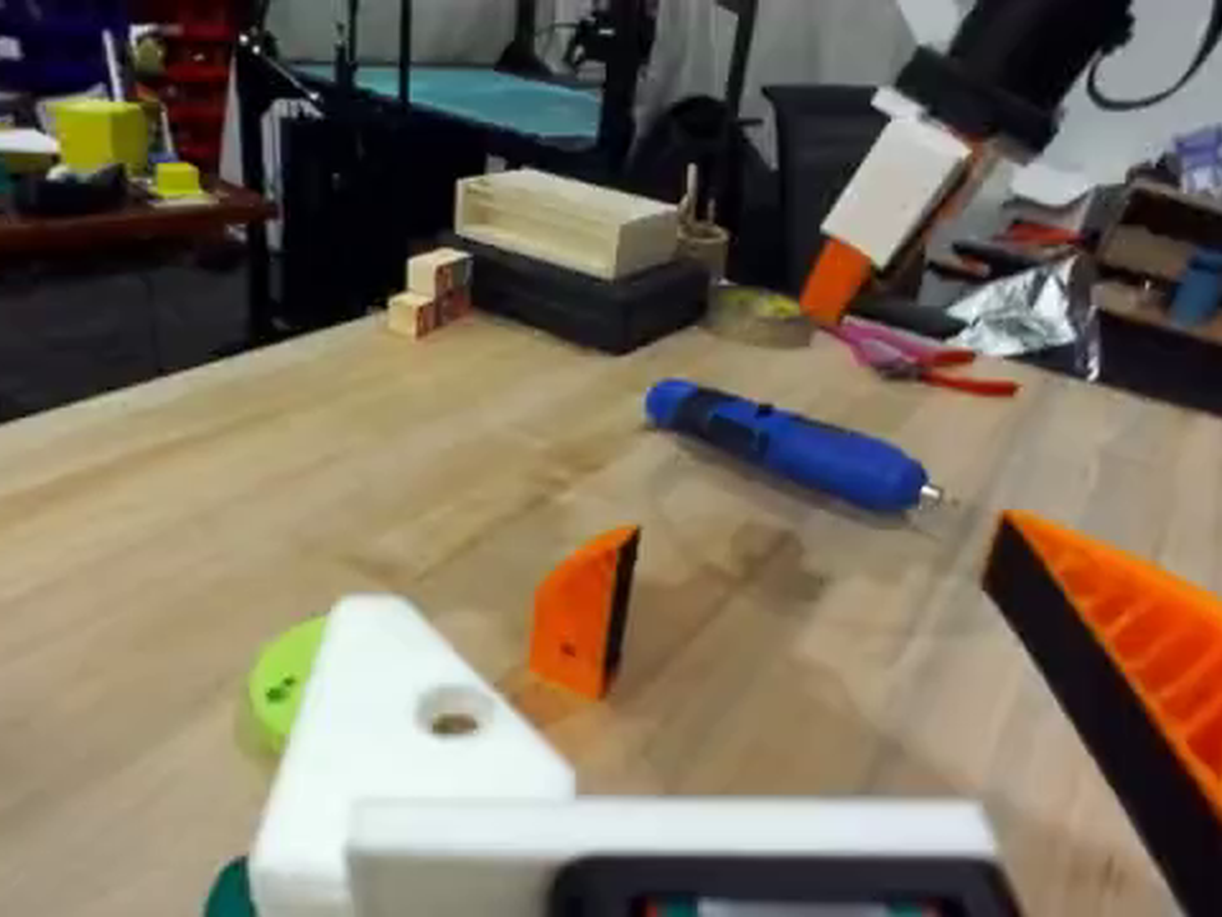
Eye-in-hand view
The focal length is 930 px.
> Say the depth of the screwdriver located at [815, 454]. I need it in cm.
61.8 cm
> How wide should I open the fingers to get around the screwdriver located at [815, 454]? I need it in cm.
4.5 cm
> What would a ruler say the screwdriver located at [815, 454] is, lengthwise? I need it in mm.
214 mm
